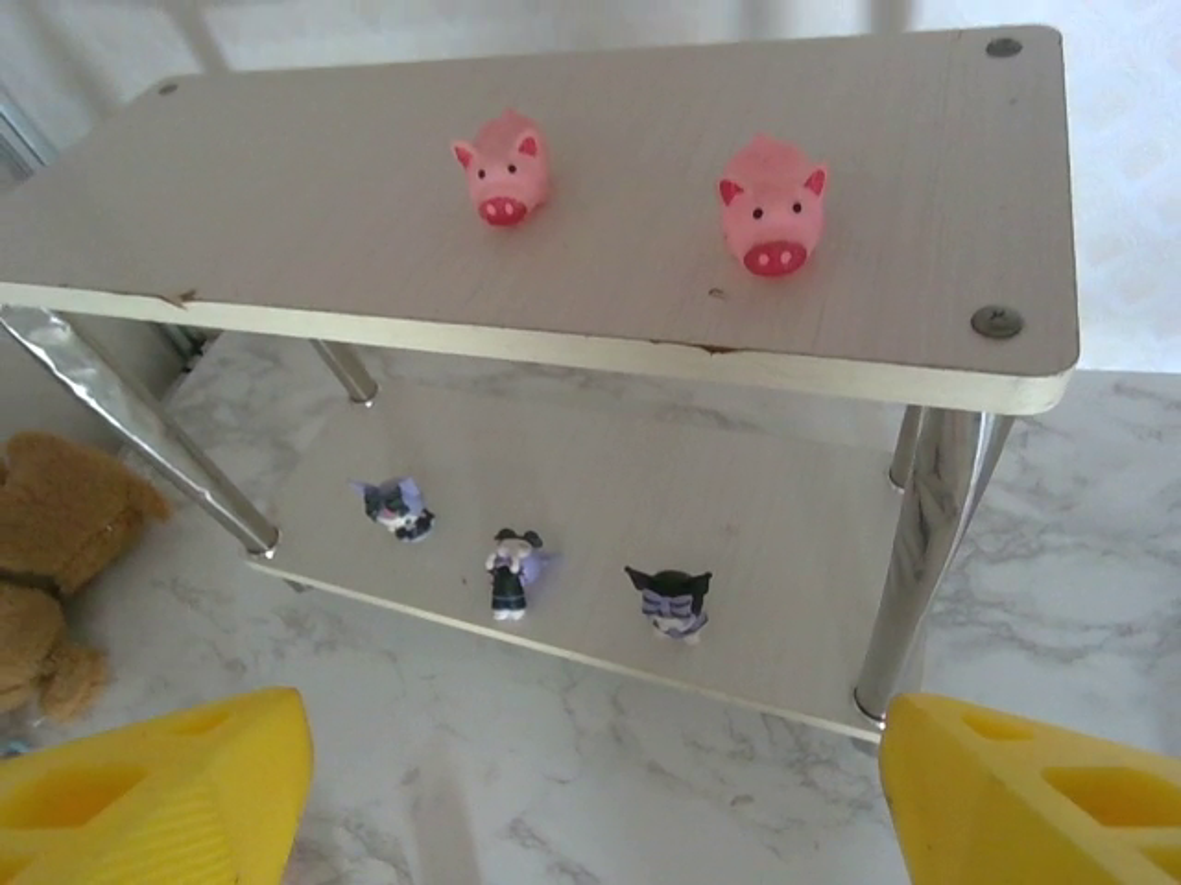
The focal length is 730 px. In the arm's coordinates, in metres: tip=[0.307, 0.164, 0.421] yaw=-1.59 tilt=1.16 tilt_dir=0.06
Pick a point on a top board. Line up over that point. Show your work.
Top board: at (268, 201)
Where the gripper would land: (652, 837)
Gap right in the image: about -0.160 m
Gap up in the image: about 0.264 m
Image right, in the arm's axes = (cos(yaw), sin(yaw)) = (cos(-1.59), sin(-1.59)) = (-0.019, -1.000)
Image up, in the arm's axes = (-sin(yaw), cos(yaw)) = (1.000, -0.019)
Move = gap right * image right + gap up * image up = -0.160 * (-0.019, -1.000) + 0.264 * (1.000, -0.019) = (0.267, 0.155) m
Goal = tip + move = (0.307, 0.164) + (0.267, 0.155) = (0.574, 0.319) m
Length of the move = sqrt(0.267^2 + 0.155^2) = 0.309 m
Lined up already (within 0.02 m)? 0.309 >= 0.02, so no
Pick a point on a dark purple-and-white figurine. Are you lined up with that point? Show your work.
Dark purple-and-white figurine: at (519, 561)
Where the gripper would land: (652, 837)
Gap right in the image: about -0.108 m
Gap up in the image: about 0.223 m
Image right, in the arm's axes = (cos(yaw), sin(yaw)) = (cos(-1.59), sin(-1.59)) = (-0.019, -1.000)
Image up, in the arm's axes = (-sin(yaw), cos(yaw)) = (1.000, -0.019)
Move = gap right * image right + gap up * image up = -0.108 * (-0.019, -1.000) + 0.223 * (1.000, -0.019) = (0.225, 0.104) m
Goal = tip + move = (0.307, 0.164) + (0.225, 0.104) = (0.532, 0.268) m
Length of the move = sqrt(0.225^2 + 0.104^2) = 0.248 m
Lined up (within 0.02 m)? 0.248 >= 0.02, so no
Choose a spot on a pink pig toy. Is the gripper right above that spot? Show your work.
Pink pig toy: at (772, 188)
Where the gripper would land: (652, 837)
Gap right in the image: about 0.047 m
Gap up in the image: about 0.162 m
Image right, in the arm's axes = (cos(yaw), sin(yaw)) = (cos(-1.59), sin(-1.59)) = (-0.019, -1.000)
Image up, in the arm's axes = (-sin(yaw), cos(yaw)) = (1.000, -0.019)
Move = gap right * image right + gap up * image up = 0.047 * (-0.019, -1.000) + 0.162 * (1.000, -0.019) = (0.161, -0.050) m
Goal = tip + move = (0.307, 0.164) + (0.161, -0.050) = (0.468, 0.114) m
Length of the move = sqrt(0.161^2 + (-0.050)^2) = 0.169 m
Lined up (within 0.02 m)? 0.169 >= 0.02, so no
